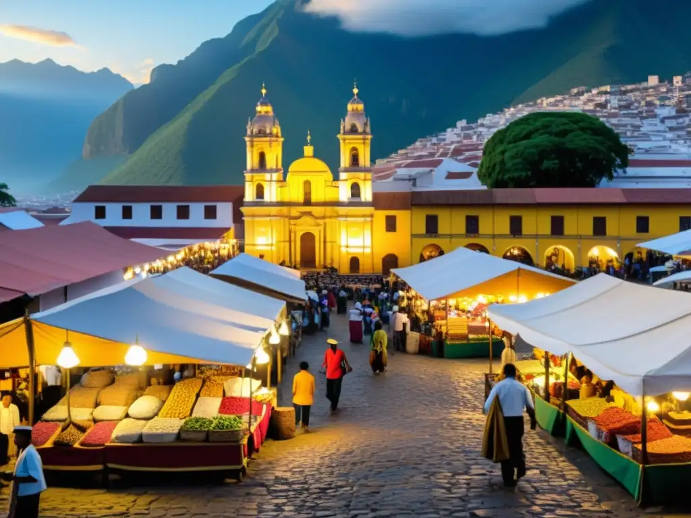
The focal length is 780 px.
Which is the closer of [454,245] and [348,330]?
[348,330]

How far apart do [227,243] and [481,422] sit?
1618 inches

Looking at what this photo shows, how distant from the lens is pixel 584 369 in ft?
38.6

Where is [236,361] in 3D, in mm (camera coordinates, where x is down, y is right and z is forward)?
(1195, -1265, 9023)

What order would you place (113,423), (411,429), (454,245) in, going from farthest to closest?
(454,245), (411,429), (113,423)

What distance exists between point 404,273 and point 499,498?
16.2 metres

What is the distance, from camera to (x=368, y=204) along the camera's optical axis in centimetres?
4769

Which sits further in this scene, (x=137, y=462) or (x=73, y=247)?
(x=73, y=247)

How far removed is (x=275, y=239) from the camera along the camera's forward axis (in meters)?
48.9

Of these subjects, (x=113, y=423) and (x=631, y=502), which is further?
(x=113, y=423)

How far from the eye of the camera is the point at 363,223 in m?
47.2

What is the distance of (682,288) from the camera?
21906 mm

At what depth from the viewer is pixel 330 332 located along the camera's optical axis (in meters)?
23.7

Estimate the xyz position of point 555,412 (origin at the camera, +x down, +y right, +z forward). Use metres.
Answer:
(2.11, 2.89, 10.70)

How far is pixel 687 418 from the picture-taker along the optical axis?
29.2 feet

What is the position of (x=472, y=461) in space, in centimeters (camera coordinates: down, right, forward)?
(239, 149, 915)

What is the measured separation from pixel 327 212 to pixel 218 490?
4122 centimetres

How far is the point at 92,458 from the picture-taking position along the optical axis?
851 cm

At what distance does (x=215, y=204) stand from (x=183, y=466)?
46.1 m

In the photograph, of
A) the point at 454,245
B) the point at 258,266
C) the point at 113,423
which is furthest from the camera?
the point at 454,245

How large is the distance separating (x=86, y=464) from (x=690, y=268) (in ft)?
77.4

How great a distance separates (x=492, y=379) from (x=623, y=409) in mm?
3566

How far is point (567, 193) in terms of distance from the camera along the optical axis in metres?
44.0
